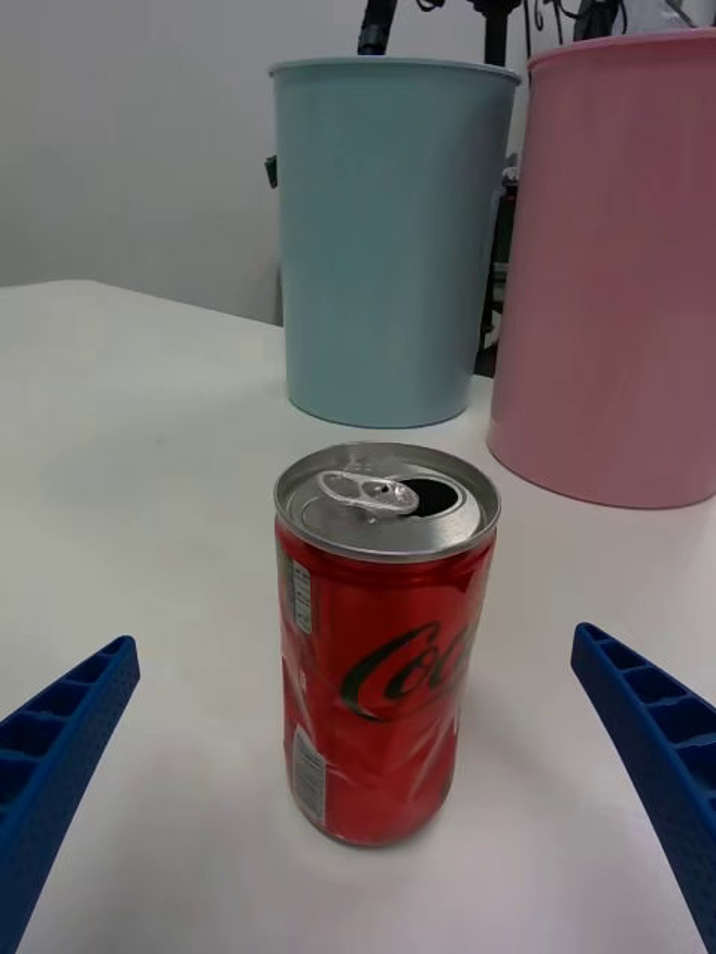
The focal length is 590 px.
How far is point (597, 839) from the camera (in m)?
0.17
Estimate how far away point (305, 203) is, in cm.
37.0
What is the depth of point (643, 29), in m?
3.08
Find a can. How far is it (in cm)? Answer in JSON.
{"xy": [381, 582], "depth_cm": 11.8}
